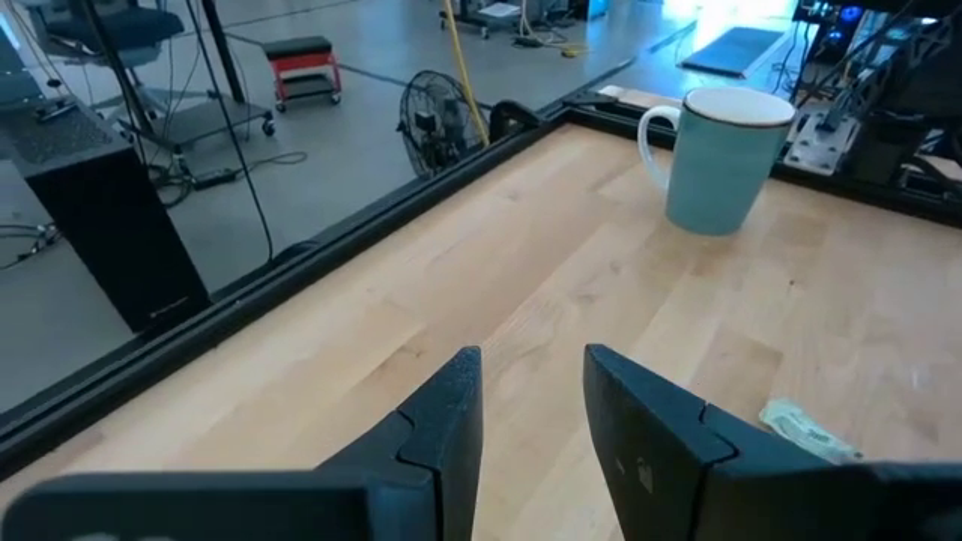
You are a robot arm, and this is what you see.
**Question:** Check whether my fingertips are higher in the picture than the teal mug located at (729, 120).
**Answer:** Nope.

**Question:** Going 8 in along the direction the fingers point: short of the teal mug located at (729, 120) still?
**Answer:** Yep.

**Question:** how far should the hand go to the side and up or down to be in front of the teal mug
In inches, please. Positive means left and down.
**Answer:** (-7.7, -1.5)

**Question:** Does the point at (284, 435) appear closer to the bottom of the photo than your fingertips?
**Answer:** Yep.

